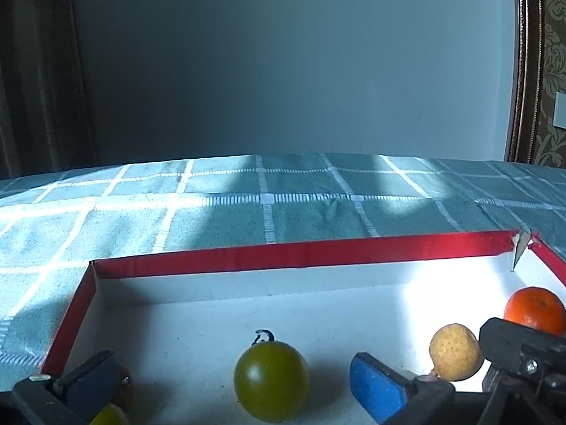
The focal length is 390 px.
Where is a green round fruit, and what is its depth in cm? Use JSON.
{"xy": [270, 375], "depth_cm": 15.3}
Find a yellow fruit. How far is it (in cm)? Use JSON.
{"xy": [454, 347], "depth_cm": 17.0}
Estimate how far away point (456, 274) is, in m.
0.245
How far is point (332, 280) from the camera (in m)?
0.244
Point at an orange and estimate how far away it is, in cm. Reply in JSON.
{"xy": [532, 306], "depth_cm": 17.3}
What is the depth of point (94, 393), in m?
0.115
